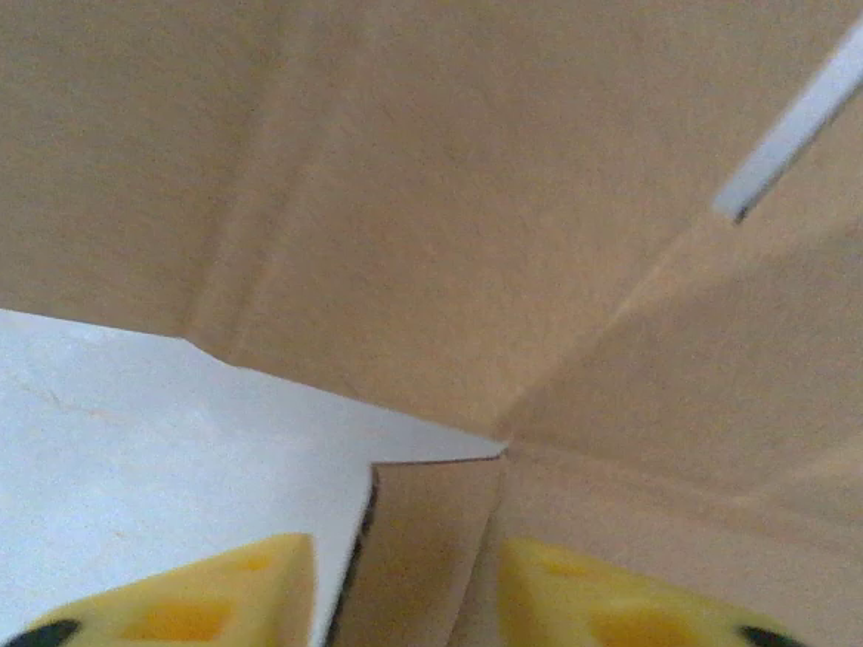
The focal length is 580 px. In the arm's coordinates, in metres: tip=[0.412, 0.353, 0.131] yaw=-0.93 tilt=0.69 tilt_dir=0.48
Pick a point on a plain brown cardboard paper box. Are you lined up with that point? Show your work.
Plain brown cardboard paper box: at (337, 244)
Where the gripper would land if it went straight down: (364, 516)
Error right in the picture: about -0.013 m
Error up in the picture: about 0.043 m
Picture right, in the arm's axes = (cos(yaw), sin(yaw)) = (cos(-0.93), sin(-0.93)) = (0.598, -0.802)
Picture up, in the arm's axes = (-sin(yaw), cos(yaw)) = (0.802, 0.598)
Move = error right * picture right + error up * picture up = -0.013 * (0.598, -0.802) + 0.043 * (0.802, 0.598) = (0.027, 0.036) m
Target = tip + move = (0.412, 0.353) + (0.027, 0.036) = (0.439, 0.389) m
Distance to move = sqrt(0.027^2 + 0.036^2) = 0.045 m
Lined up (within 0.02 m)? 0.045 >= 0.02, so no
